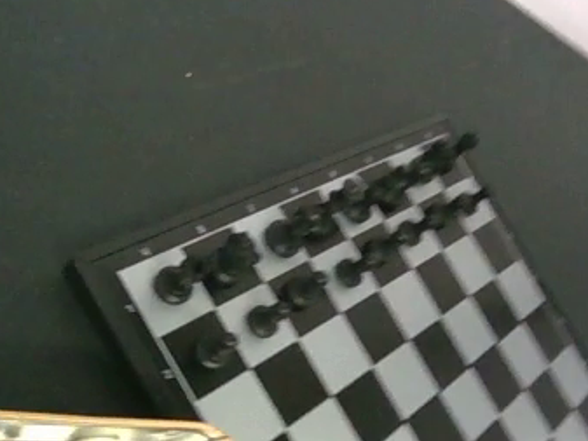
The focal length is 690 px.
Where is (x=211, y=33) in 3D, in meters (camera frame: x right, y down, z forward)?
(-0.047, -0.105, 0.405)

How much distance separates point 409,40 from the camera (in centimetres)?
51.3

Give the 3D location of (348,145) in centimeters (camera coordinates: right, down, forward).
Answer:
(3.3, -4.5, 42.7)

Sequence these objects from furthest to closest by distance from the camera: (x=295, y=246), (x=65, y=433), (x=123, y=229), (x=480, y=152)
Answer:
1. (x=480, y=152)
2. (x=295, y=246)
3. (x=123, y=229)
4. (x=65, y=433)

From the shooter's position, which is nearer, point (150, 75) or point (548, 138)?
point (150, 75)

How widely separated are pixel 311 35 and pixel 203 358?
0.25 metres

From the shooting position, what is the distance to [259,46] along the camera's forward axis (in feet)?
1.39

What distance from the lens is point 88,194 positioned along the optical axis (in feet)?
1.04

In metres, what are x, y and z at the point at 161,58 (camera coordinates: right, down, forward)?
(-0.071, -0.085, 0.376)

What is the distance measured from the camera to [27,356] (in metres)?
0.27

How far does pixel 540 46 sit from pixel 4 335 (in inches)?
20.84

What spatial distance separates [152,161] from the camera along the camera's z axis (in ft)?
1.13

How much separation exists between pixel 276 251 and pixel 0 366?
136 millimetres

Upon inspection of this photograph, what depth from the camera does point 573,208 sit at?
1.769 ft

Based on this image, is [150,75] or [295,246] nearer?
[295,246]

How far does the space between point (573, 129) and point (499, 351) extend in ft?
0.91

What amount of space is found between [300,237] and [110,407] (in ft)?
0.41

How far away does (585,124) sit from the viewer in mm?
610

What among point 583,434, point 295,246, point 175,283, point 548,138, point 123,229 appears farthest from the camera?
point 548,138

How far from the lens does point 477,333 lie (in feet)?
1.29

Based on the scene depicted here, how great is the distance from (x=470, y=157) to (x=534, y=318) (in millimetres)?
126

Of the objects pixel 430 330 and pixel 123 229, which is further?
pixel 430 330

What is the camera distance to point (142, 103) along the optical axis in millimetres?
356
